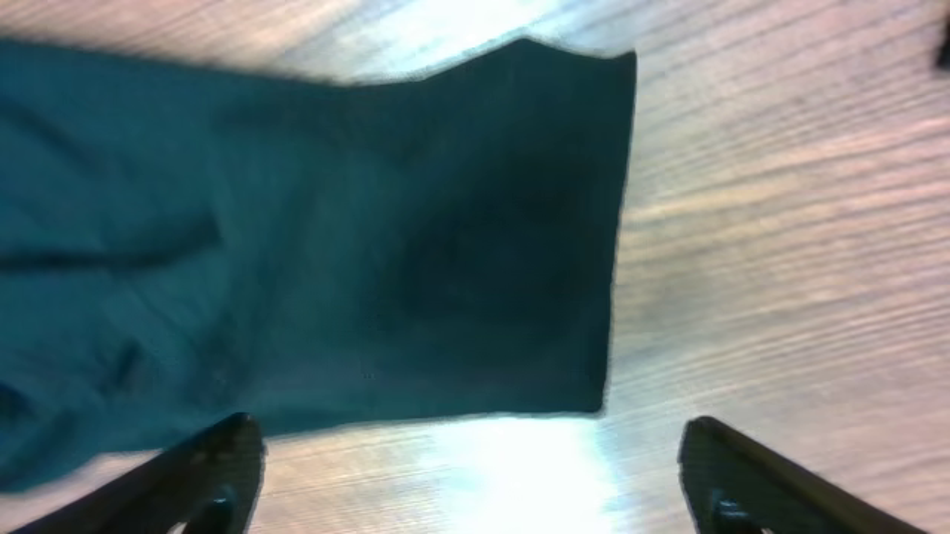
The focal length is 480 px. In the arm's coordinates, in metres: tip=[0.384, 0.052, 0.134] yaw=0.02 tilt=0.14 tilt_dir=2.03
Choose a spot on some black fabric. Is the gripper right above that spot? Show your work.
Black fabric: pixel (308, 254)
Going straight down, the gripper lands at: (490, 250)
Error right in the image ≈ -0.091 m
Error up in the image ≈ -0.004 m
Image right, in the arm's axes = (cos(yaw), sin(yaw)) = (cos(0.02), sin(0.02)) = (1.000, 0.020)
Image up, in the arm's axes = (-sin(yaw), cos(yaw)) = (-0.020, 1.000)
Move = error right × image right + error up × image up = -0.091 × (1.000, 0.020) + (-0.004) × (-0.020, 1.000) = (-0.091, -0.006) m
Target = tip + move = (0.384, 0.052) + (-0.091, -0.006) = (0.293, 0.046) m
Length of the move = √((-0.091)² + (-0.006)²) = 0.091 m
Lined up (within 0.02 m)? 0.091 ≥ 0.02, so no
